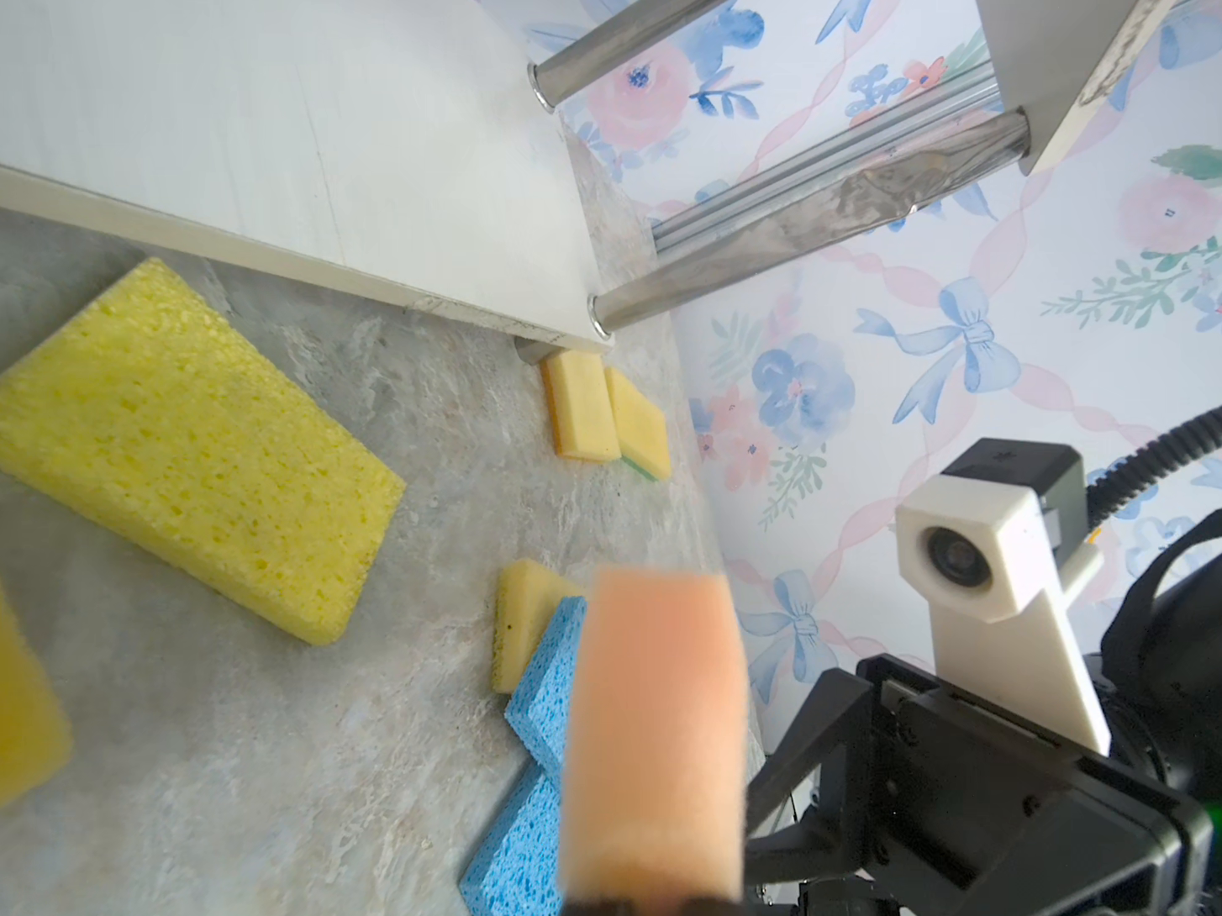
For a two-finger grasp, how wide is the pale yellow sponge at [143, 416]? (in centimeters)
I'd say 7.7 centimetres.
I'd like the distance from the camera to the bright yellow sponge at [529, 588]. (in centimeters)
Close to 32.7 centimetres.
Checking: how far is the pale yellow sponge at [143, 416] from my camera right now? (in centimeters)
It's 17.9 centimetres away.
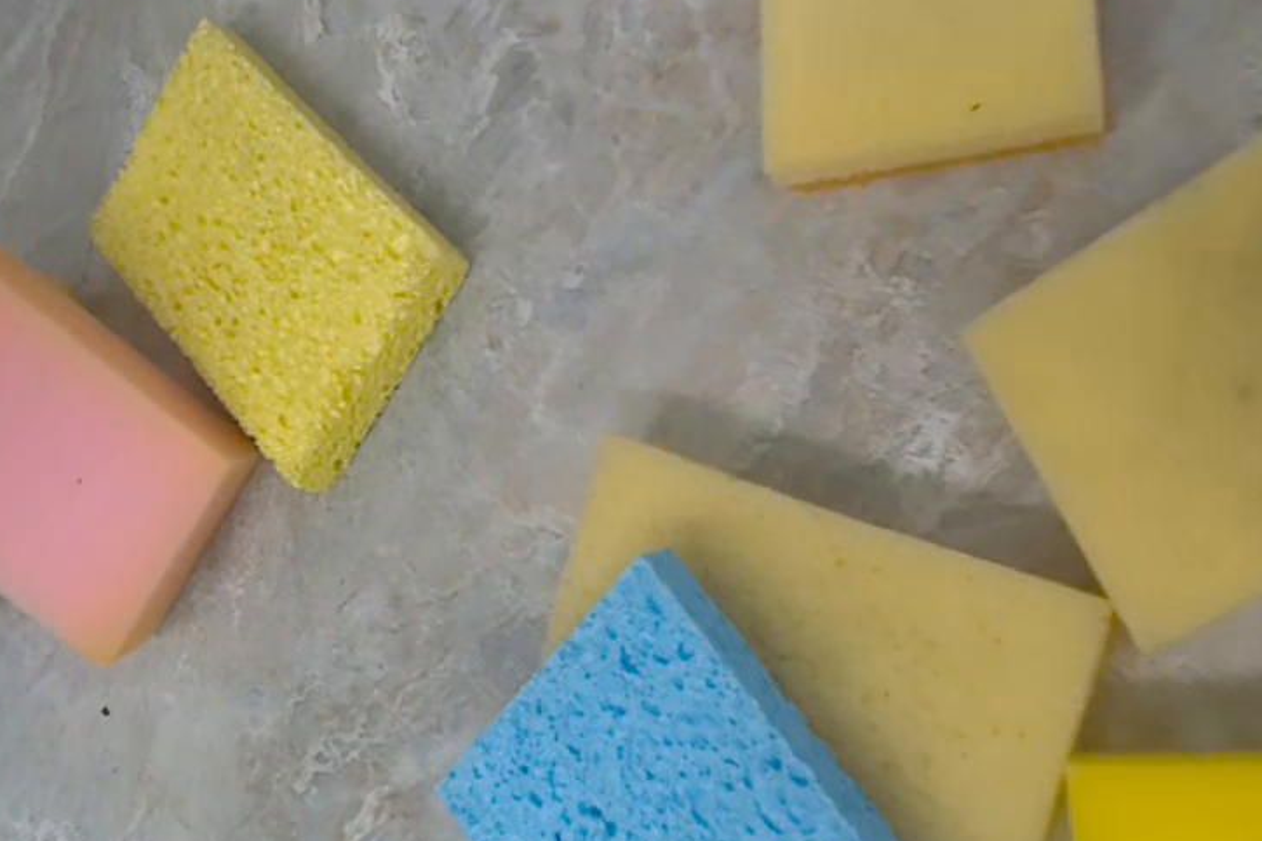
I'd like the distance from the camera to the pale yellow sponge at [281, 260]. (in centimeters)
Close to 33.6 centimetres.
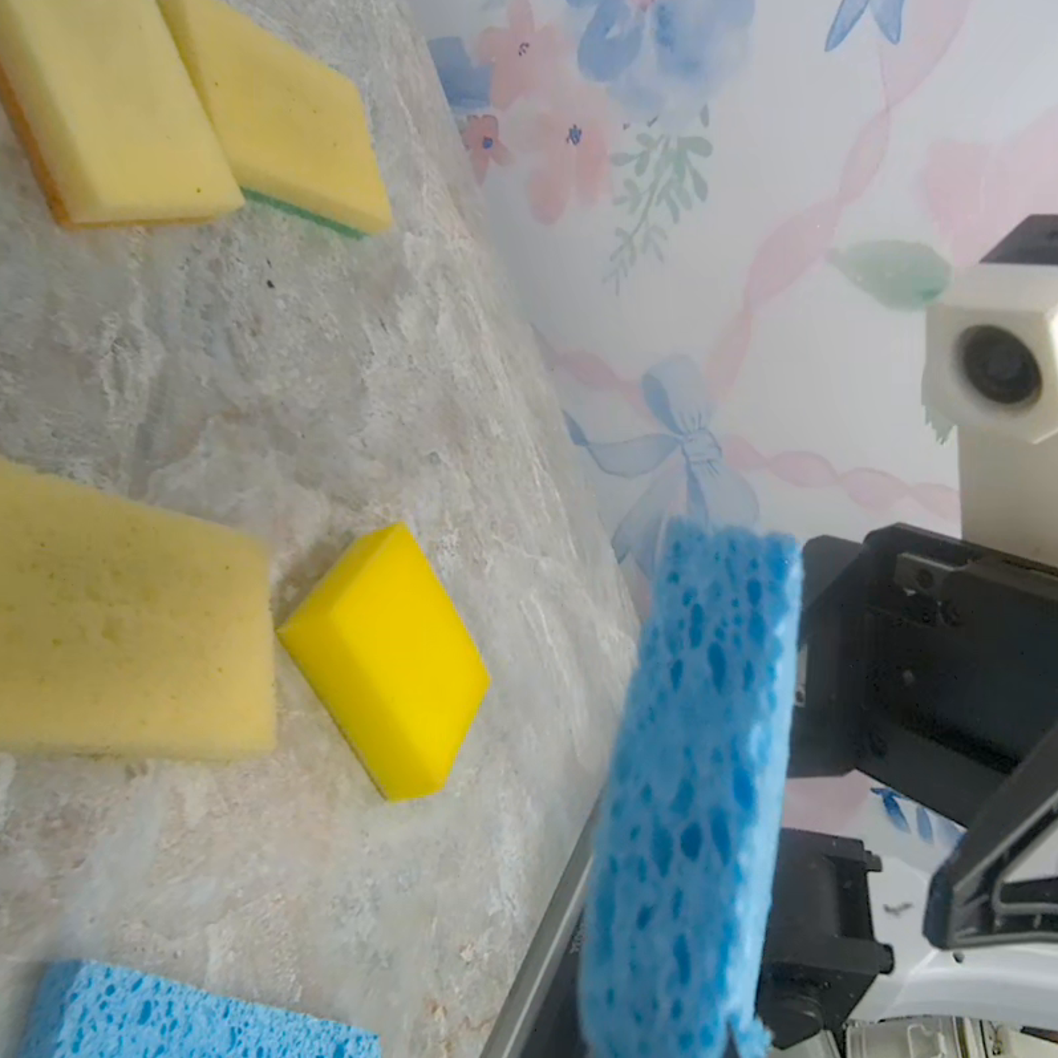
I'd like the distance from the camera to the orange-backed sponge at [72, 37]. (in centimeters)
Close to 28.7 centimetres.
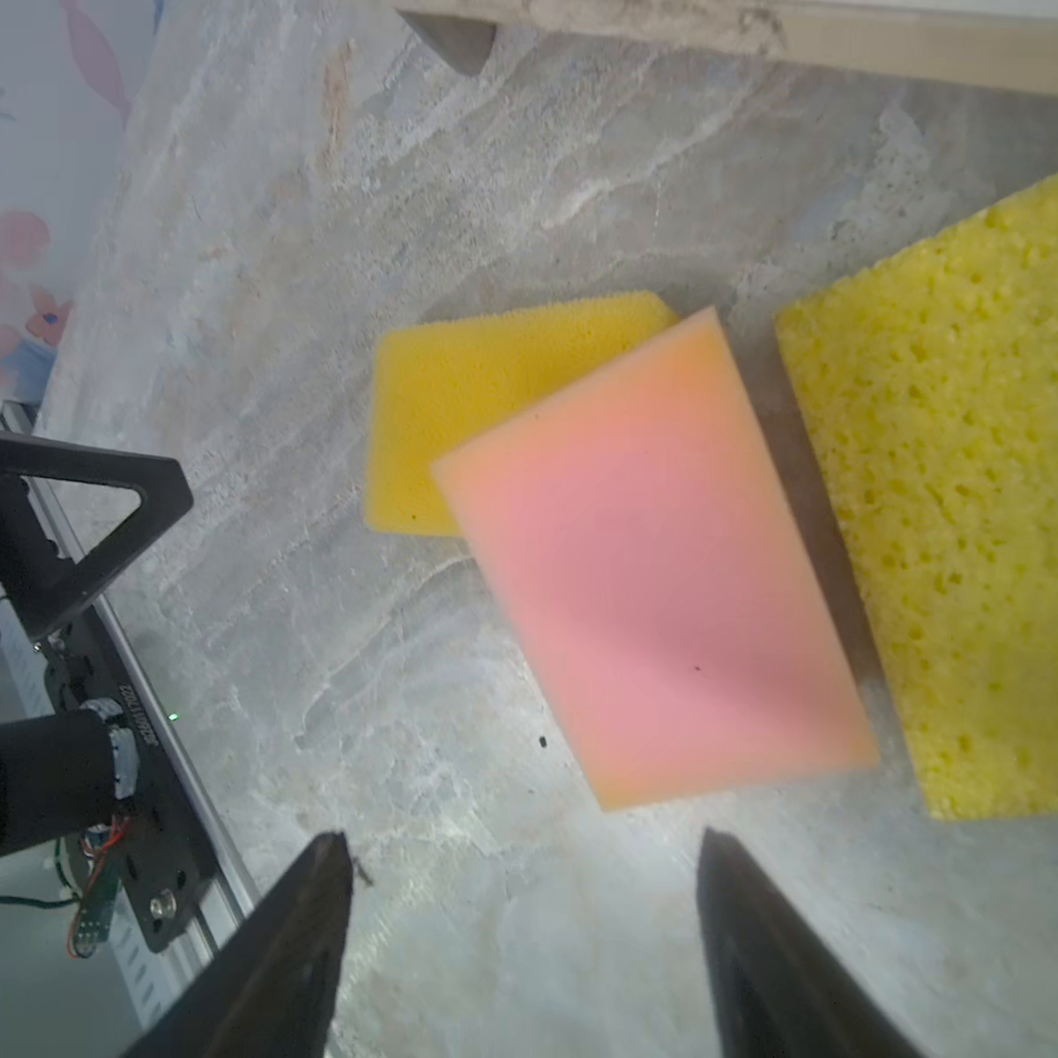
I'd like the distance from the camera to the pale sponge at [616, 501]. (in centimeters)
Close to 13.1 centimetres.
